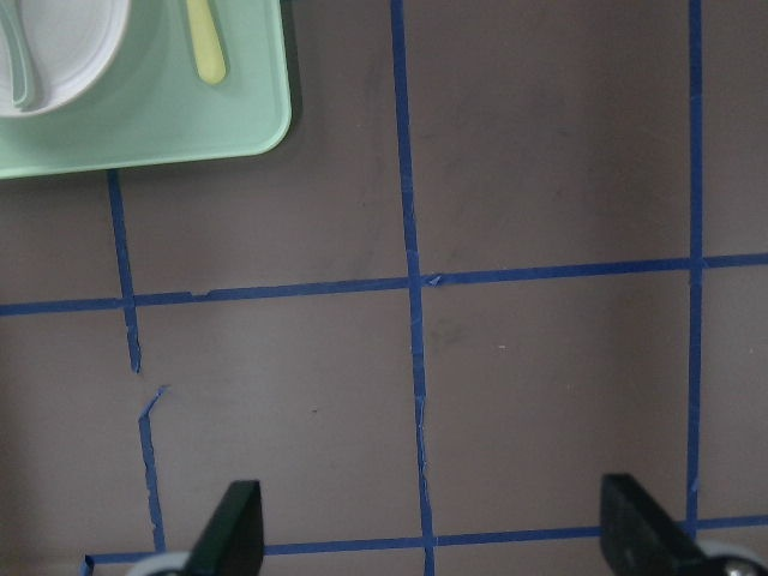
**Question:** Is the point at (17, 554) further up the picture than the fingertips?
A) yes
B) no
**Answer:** B)

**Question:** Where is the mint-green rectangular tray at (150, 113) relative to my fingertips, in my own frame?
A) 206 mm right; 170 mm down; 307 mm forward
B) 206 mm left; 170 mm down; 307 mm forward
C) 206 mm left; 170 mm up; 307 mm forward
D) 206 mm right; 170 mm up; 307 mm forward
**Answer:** C)

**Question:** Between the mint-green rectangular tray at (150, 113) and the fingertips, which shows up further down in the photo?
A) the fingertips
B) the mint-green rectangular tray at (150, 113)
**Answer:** A)

